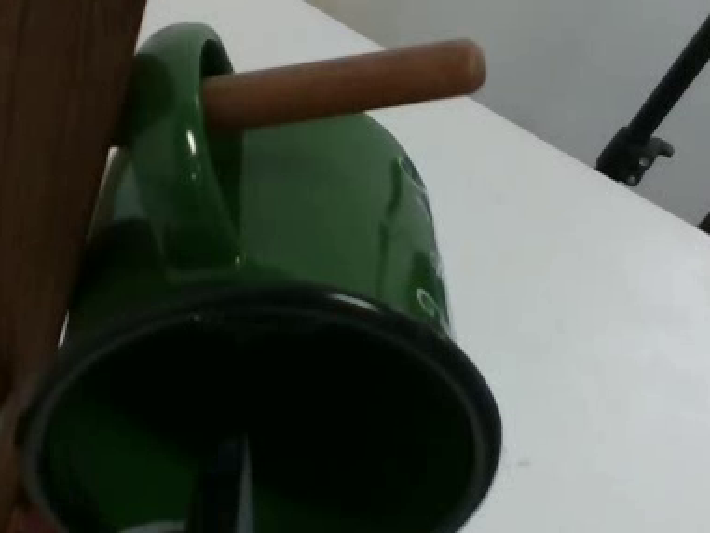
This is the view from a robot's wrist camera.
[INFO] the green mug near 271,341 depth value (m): 0.281
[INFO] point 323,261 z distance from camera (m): 0.194
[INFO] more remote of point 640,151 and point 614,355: point 640,151
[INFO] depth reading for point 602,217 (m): 0.666
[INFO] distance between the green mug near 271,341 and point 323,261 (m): 0.091
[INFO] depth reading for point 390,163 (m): 0.235
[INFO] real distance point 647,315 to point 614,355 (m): 0.042
